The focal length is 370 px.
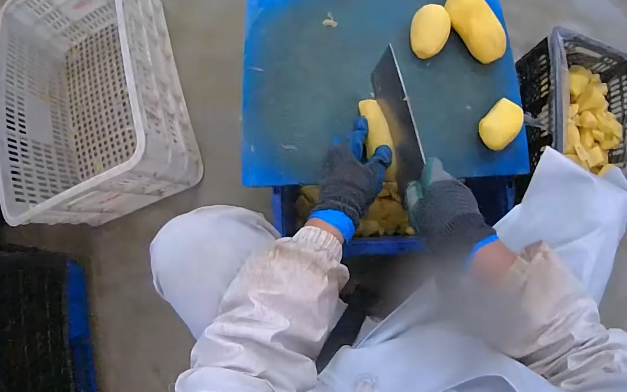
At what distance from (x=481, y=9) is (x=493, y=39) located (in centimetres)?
5.4

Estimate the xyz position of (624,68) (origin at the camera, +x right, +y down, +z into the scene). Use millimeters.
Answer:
(766, -297, 612)

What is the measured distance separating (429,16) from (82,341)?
104.9 centimetres

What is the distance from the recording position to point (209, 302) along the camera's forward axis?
0.41 metres

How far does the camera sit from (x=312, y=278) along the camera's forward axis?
36.3 centimetres

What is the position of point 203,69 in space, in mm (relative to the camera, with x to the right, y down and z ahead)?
(-303, -339, 923)

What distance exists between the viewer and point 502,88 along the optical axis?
1.713 feet

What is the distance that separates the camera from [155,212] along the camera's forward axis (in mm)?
820

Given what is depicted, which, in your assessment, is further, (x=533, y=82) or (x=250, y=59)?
(x=533, y=82)

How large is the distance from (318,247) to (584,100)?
76.9 centimetres

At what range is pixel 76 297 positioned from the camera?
2.469 ft

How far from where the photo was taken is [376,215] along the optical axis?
0.67 metres

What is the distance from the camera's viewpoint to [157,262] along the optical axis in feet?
1.36

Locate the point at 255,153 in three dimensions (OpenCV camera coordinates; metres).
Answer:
(-0.088, -0.063, 0.545)

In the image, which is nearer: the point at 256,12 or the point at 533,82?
the point at 256,12

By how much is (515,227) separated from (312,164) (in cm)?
30.7

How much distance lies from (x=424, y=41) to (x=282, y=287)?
0.42 m

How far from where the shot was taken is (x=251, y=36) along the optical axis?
544mm

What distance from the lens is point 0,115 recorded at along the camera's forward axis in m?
0.56

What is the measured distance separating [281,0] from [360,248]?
1.403ft
